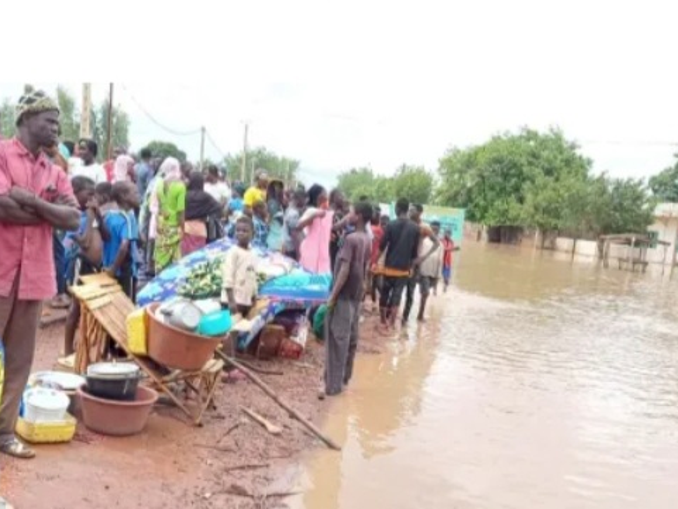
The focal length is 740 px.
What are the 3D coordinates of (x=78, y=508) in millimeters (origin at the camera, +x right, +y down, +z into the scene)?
(-1217, 1186, 3494)

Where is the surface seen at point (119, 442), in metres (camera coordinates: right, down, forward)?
(-1.30, 1.11, 4.41)

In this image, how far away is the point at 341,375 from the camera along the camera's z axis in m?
6.55

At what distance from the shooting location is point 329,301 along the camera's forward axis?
6378 millimetres

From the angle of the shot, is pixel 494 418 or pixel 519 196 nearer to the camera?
pixel 494 418

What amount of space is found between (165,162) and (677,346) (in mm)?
8735

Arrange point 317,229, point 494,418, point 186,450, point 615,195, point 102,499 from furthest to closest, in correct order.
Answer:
point 615,195 > point 317,229 > point 494,418 > point 186,450 > point 102,499

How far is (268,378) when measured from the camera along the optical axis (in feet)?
21.8

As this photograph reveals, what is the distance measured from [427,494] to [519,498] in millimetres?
641

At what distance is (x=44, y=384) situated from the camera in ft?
15.2

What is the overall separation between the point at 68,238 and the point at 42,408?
10.5 ft

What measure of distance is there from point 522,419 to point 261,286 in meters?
2.72

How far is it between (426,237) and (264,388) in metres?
5.91

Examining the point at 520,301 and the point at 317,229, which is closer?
the point at 317,229

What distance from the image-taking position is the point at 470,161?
170ft

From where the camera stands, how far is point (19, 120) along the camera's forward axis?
3597 millimetres

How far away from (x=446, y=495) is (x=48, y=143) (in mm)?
3154

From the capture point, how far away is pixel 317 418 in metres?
5.91

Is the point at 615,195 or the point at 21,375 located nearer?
the point at 21,375

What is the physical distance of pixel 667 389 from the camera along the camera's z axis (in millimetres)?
8608

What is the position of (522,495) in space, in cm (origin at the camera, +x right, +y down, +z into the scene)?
(122, 161, 489)

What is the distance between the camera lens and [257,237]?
913 centimetres

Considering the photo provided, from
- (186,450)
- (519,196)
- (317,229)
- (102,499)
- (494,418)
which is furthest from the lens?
(519,196)
